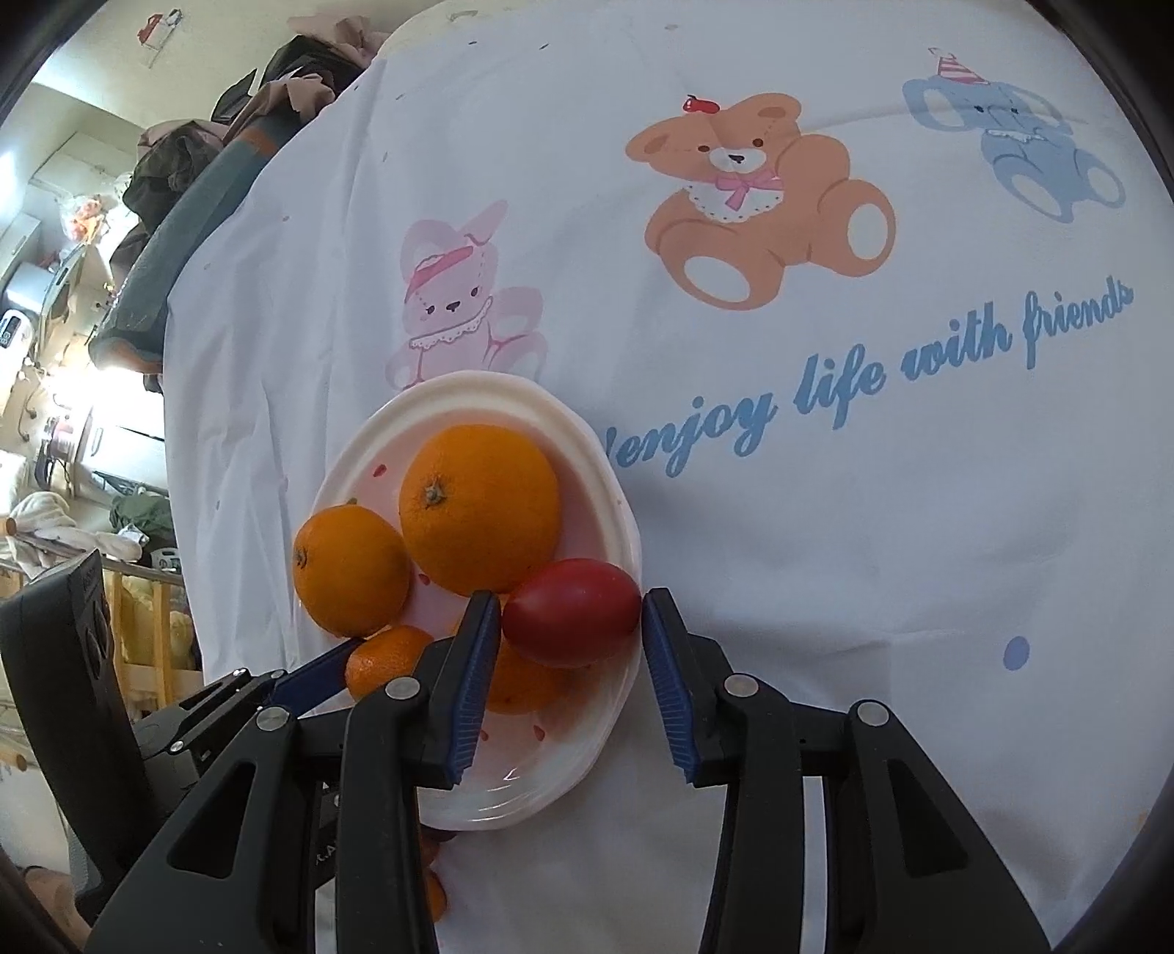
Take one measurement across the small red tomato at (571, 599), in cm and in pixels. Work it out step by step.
Physical size ≈ 3.2 cm
Endpoints: (571, 558), (571, 668)
Apparent size = 668 - 558 = 110 px
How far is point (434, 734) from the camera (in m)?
0.070
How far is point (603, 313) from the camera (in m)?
0.176
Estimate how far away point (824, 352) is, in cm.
12.7
